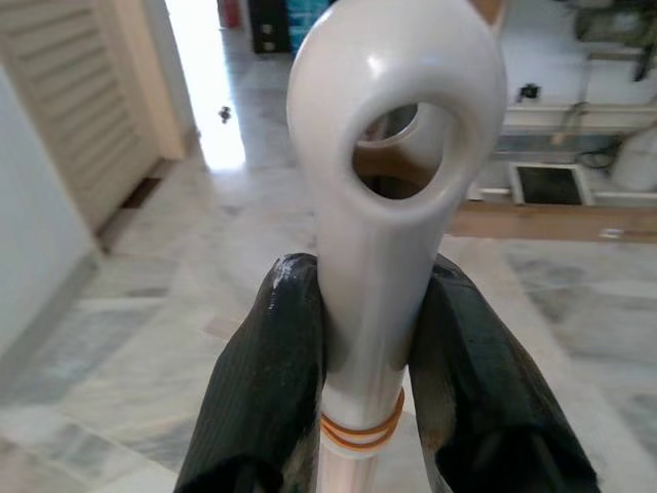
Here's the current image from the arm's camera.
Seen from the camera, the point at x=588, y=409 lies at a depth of 88 centimeters.
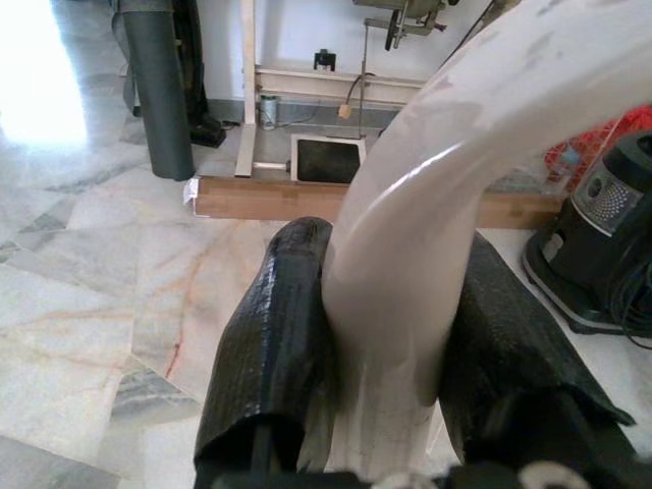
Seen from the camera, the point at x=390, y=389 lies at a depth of 7 centimeters.
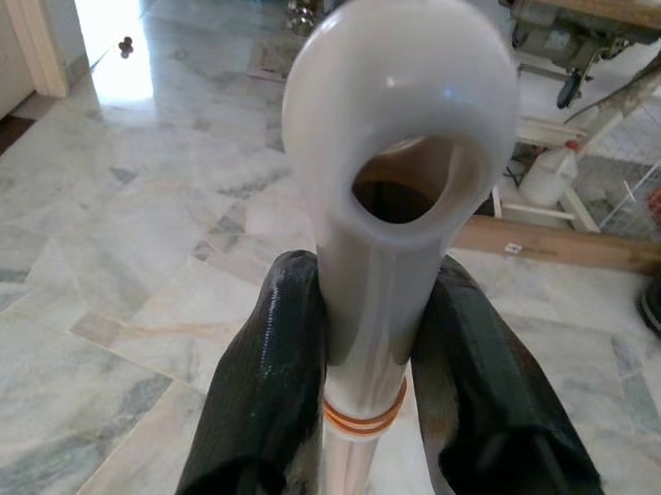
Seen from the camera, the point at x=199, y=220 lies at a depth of 120 centimeters.
